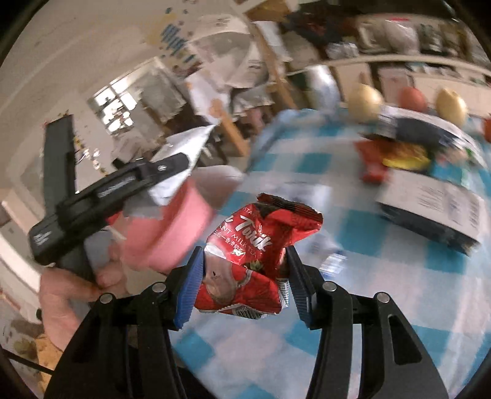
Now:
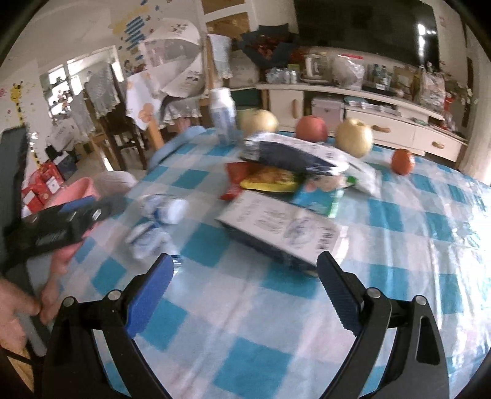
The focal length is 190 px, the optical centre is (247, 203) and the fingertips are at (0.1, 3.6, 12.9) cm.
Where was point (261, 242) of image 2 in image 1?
[429, 221]
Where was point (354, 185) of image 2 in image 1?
[469, 157]
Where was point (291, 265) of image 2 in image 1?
[447, 242]
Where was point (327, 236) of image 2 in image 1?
[473, 208]
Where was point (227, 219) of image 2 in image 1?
[390, 201]
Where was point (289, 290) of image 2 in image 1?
[447, 269]
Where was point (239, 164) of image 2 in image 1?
[370, 142]
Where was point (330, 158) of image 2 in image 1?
[451, 130]
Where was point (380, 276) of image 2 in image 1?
out of view
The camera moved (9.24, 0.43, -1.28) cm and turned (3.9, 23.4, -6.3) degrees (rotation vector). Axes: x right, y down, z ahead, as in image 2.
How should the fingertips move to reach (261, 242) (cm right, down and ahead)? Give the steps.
Match in image 1: (429, 221)
Lens distortion: too large to triangulate
Depth by eye ≈ 18.4 cm
Right of the camera = (x − centre x) × depth / focal length = (261 − 247) × 18.4 / 190 = 1.4 cm
Down from the camera = (y − centre y) × depth / focal length = (242 − 203) × 18.4 / 190 = 3.8 cm
Offset = (right, down, depth) − fingertips = (1.4, 3.8, 18.4) − (0.1, 3.6, 12.9) = (1.3, 0.2, 5.5) cm
Would closing now pinch that exact spot? no
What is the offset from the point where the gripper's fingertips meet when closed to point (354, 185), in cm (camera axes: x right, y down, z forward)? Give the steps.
Match in image 1: (469, 157)
Lens distortion: too large to triangulate
Depth by eye ≈ 22.9 cm
Right of the camera ≈ 14.7 cm
Down from the camera ≈ -2.5 cm
Offset = (right, down, depth) − fingertips = (14.7, -2.5, 22.9) − (0.1, 3.6, 12.9) = (14.6, -6.1, 10.0) cm
Would closing now pinch that exact spot? no
